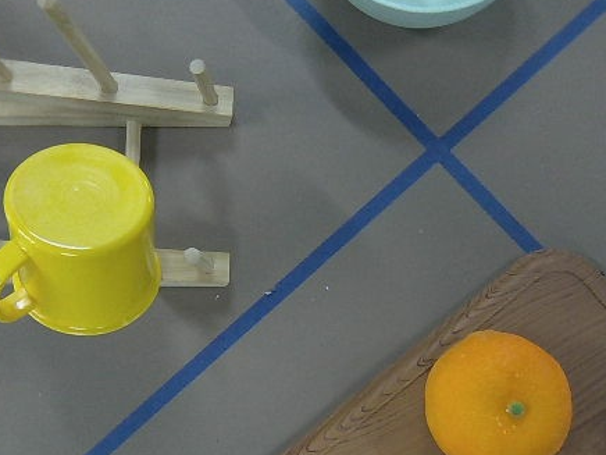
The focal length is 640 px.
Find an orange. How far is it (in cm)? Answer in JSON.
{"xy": [496, 393], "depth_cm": 31.5}
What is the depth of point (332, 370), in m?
0.39
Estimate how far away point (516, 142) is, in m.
0.40
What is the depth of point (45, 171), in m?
0.30
